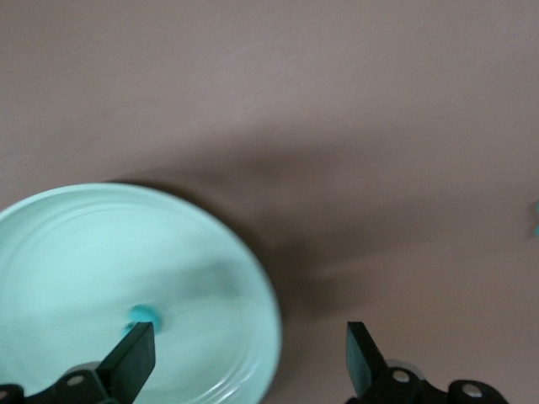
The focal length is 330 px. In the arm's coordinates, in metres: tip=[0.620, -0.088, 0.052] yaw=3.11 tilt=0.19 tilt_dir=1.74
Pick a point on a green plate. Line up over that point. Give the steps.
Green plate: at (101, 243)
Where the gripper would land: (252, 289)
Offset right in the image ≈ -0.095 m
Offset up in the image ≈ 0.028 m
Image right, in the arm's axes = (cos(yaw), sin(yaw)) = (cos(3.11), sin(3.11)) = (-1.000, 0.032)
Image up, in the arm's axes = (-sin(yaw), cos(yaw)) = (-0.032, -1.000)
Move = offset right × image right + offset up × image up = -0.095 × (-1.000, 0.032) + 0.028 × (-0.032, -1.000) = (0.094, -0.031) m
Target = tip + move = (0.620, -0.088) + (0.094, -0.031) = (0.714, -0.119) m
Distance to move = √(0.094² + (-0.031)²) = 0.099 m
Lined up before moving (within 0.02 m)? 0.099 ≥ 0.02, so no
